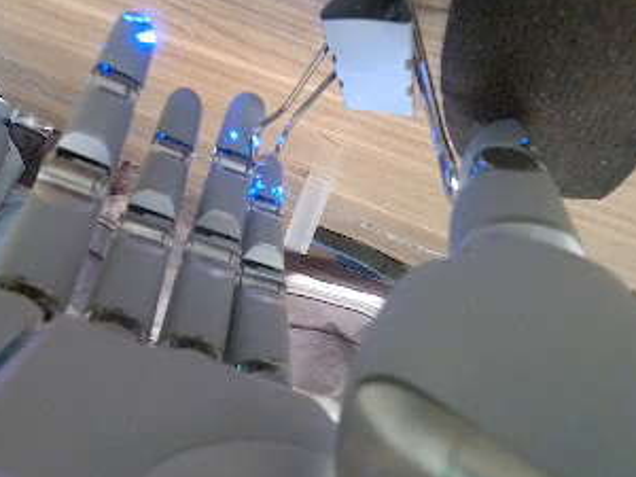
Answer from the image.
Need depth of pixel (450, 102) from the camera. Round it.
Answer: 15 cm
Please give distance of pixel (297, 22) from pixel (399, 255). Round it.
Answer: 39 cm
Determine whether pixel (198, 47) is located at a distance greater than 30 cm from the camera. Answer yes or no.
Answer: no
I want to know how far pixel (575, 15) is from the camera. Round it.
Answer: 11 cm
